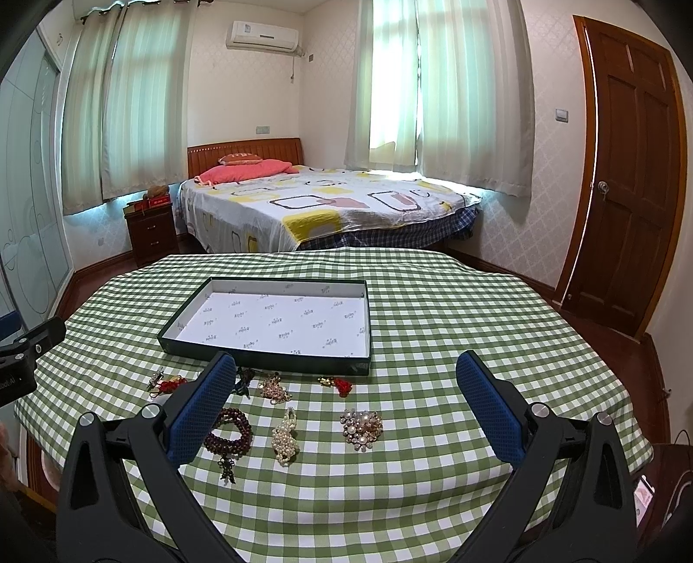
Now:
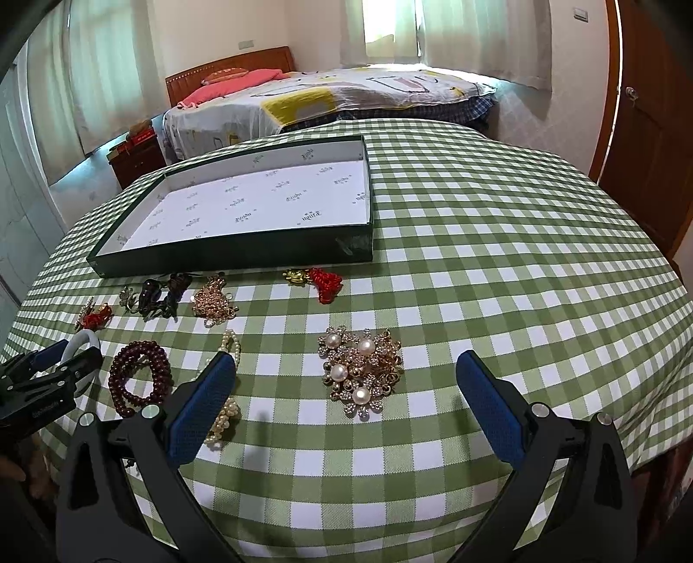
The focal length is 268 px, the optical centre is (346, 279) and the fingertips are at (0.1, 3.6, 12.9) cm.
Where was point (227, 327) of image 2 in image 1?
[286, 405]
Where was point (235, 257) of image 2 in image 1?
[284, 365]
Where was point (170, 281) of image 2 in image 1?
[239, 372]
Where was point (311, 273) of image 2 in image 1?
[334, 380]
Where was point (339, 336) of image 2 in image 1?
[351, 413]
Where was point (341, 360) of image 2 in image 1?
[352, 424]
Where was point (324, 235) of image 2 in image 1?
[342, 362]
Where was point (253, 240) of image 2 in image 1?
[298, 359]
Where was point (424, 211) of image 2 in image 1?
[401, 343]
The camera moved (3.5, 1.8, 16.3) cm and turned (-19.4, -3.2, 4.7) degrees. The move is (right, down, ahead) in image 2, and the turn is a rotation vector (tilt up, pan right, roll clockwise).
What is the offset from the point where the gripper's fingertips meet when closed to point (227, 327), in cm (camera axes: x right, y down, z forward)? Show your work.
Same point in image 1: (286, 405)
Lens distortion: large, but it has little effect on this depth
With the camera's turn undone = (286, 405) rotated by (19.4, 3.2, -4.7) degrees = (312, 309)
Shift in x = 312 − 227 = 85 px
Pixels from centre = 312 − 346 = -34 px
Depth = (focal length × move right − pixels from centre × move ahead) / shift = (268 × 3.5 − (-34) × 16.3) / 85 = (938 − (-554.2)) / 85 = 1492.2 / 85 = 17.6 cm
Right of the camera ≈ -8.5 cm
Down from the camera ≈ 3.4 cm
Offset = (right, down, depth) − fingertips = (-8.5, 3.4, 17.6) − (0.1, 3.6, 12.9) = (-8.6, -0.2, 4.7) cm
Would the fingertips close on that exact spot? no
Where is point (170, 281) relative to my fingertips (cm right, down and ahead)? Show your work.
Same point in image 1: (239, 372)
Lens distortion: too large to triangulate
Estimated depth ≈ 19.7 cm
Right of the camera ≈ -15.4 cm
Down from the camera ≈ 0.2 cm
Offset = (right, down, depth) − fingertips = (-15.4, 0.2, 19.7) − (0.1, 3.6, 12.9) = (-15.5, -3.4, 6.8) cm
Would the fingertips close on that exact spot? no
